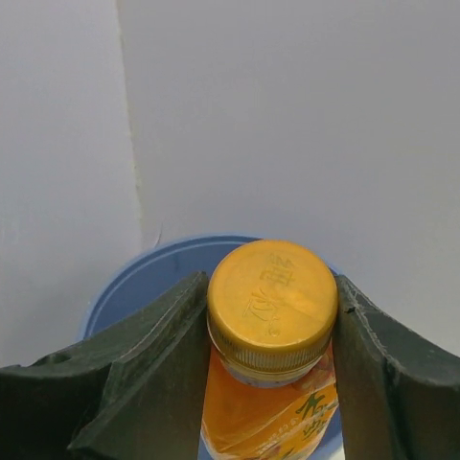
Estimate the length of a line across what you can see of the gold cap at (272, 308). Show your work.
True size ≈ 4.1 cm
Opposite edges: (272, 241), (272, 379)
Size in pixels = 379 − 241 = 138 px
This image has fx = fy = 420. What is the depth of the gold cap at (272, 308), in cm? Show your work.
Depth = focal length × true size ÷ size in pixels = 420 × 4.1 ÷ 138 = 12.5 cm
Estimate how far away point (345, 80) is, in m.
0.385
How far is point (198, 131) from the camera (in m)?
0.468
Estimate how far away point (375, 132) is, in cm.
40.4
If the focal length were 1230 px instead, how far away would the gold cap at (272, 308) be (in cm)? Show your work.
Depth = focal length × true size ÷ size in pixels = 1230 × 4.1 ÷ 138 = 36.5 cm
